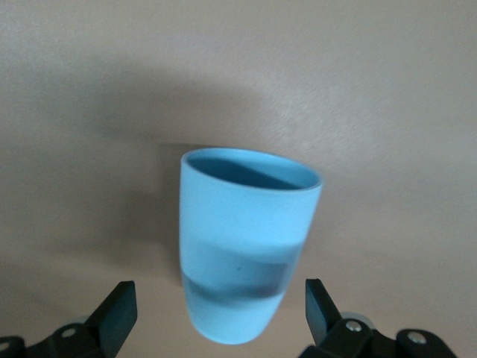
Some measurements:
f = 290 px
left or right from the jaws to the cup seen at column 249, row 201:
Right.
